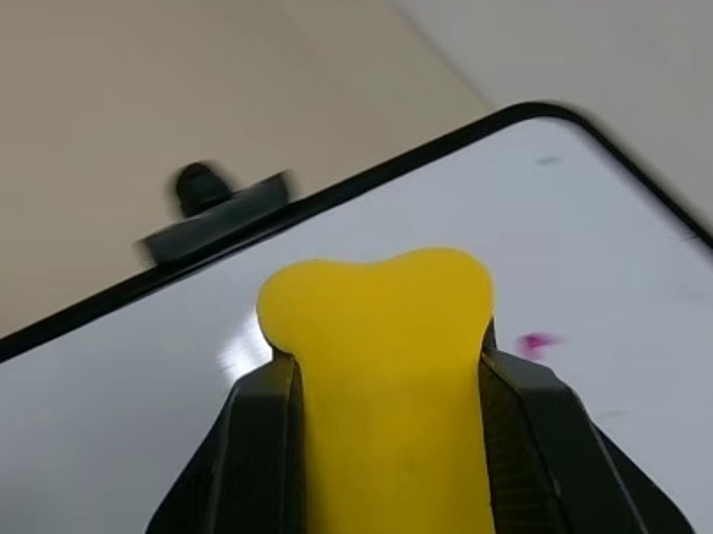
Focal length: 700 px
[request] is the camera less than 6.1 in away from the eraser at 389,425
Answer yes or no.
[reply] Yes
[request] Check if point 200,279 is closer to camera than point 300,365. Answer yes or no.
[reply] No
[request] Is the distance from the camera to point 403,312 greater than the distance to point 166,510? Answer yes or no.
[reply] Yes
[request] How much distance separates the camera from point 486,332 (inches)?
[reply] Roughly 4.2 in
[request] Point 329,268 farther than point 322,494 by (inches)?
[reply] Roughly 0.8 in
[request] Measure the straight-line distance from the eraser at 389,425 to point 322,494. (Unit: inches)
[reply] Roughly 0.5 in
